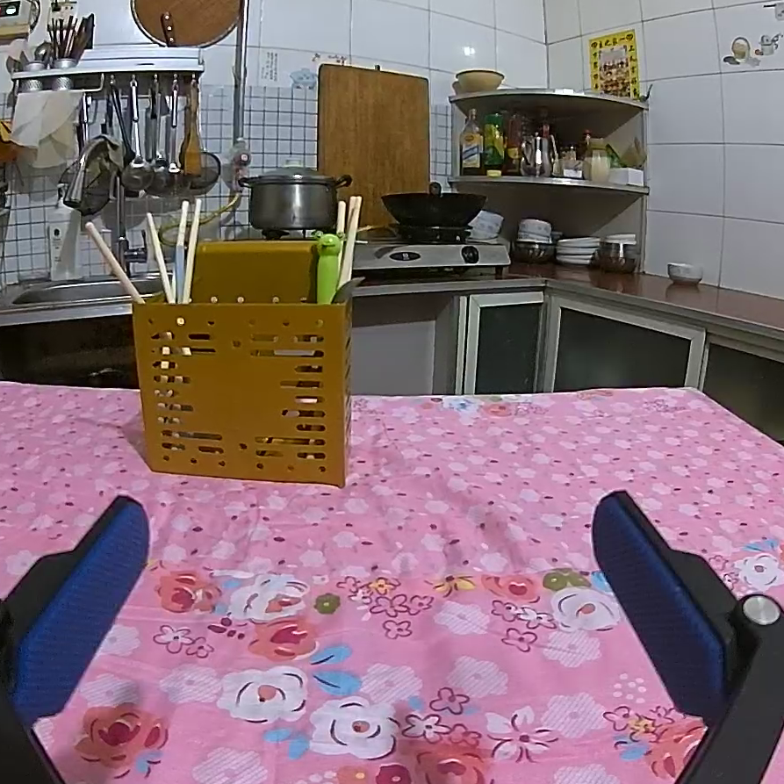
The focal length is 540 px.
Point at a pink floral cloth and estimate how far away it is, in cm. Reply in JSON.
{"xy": [392, 686], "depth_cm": 19.3}
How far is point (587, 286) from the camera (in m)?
1.37
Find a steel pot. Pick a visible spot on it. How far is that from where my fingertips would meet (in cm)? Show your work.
Where the fingertips would meet: at (372, 487), depth ≈ 12.9 cm
Steel pot: at (285, 198), depth ≈ 135.9 cm
Ahead = object depth − fingertip depth = 135.9 − 12.9 = 123.0 cm
Right of the fingertips ≈ -21.3 cm
Down from the fingertips ≈ -39.7 cm
Distance = √(ahead² + right² + down²) = √(123.0² + (-21.3)² + (-39.7)²) = 131.0 cm
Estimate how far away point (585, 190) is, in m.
1.94
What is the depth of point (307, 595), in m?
0.25
